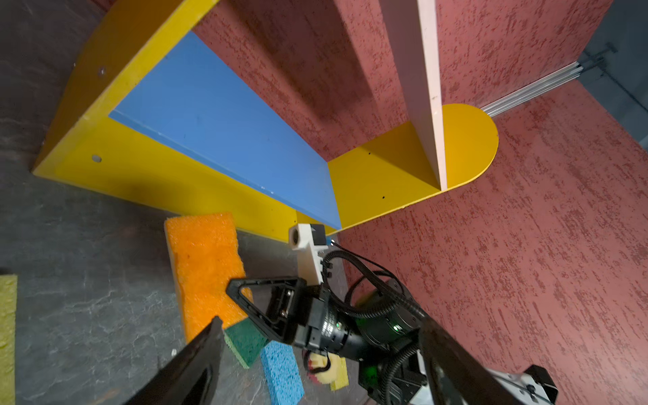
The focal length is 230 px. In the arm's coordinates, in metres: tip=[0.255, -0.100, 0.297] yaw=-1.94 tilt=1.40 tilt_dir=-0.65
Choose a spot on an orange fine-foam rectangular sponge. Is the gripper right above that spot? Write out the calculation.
Orange fine-foam rectangular sponge: pixel (201, 237)
Going straight down, the gripper lands at: (35, 395)
Offset right in the image ≈ 0.017 m
Offset up in the image ≈ 0.119 m
Image right, in the arm's axes = (cos(yaw), sin(yaw)) = (cos(-1.94), sin(-1.94)) = (-0.361, -0.933)
Image up, in the arm's axes = (-sin(yaw), cos(yaw)) = (0.933, -0.361)
Move = offset right × image right + offset up × image up = 0.017 × (-0.361, -0.933) + 0.119 × (0.933, -0.361) = (0.105, -0.059) m
New position = tip + move = (0.255, -0.100) + (0.105, -0.059) = (0.360, -0.159) m
Distance to move = √(0.105² + (-0.059)²) = 0.120 m
Lined up (within 0.02 m)? 0.120 ≥ 0.02, so no
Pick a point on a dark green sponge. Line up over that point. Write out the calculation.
Dark green sponge: pixel (246, 341)
Going straight down, the gripper lands at: (35, 395)
Offset right in the image ≈ 0.213 m
Offset up in the image ≈ 0.085 m
Image right, in the arm's axes = (cos(yaw), sin(yaw)) = (cos(-1.94), sin(-1.94)) = (-0.361, -0.933)
Image up, in the arm's axes = (-sin(yaw), cos(yaw)) = (0.933, -0.361)
Move = offset right × image right + offset up × image up = 0.213 × (-0.361, -0.933) + 0.085 × (0.933, -0.361) = (0.002, -0.229) m
New position = tip + move = (0.255, -0.100) + (0.002, -0.229) = (0.257, -0.329) m
Distance to move = √(0.002² + (-0.229)²) = 0.229 m
Lined up already (within 0.02 m)? 0.229 ≥ 0.02, so no
